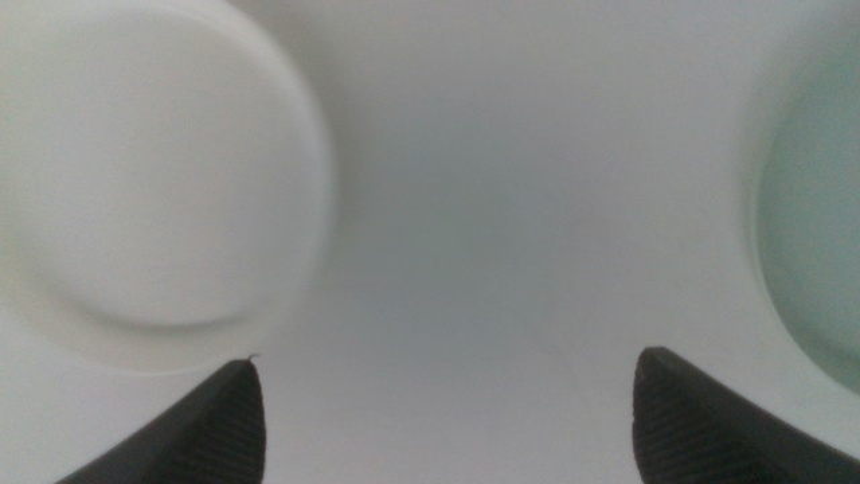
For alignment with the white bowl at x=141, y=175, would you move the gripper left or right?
left

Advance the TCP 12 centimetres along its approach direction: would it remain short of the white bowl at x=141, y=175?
Yes.

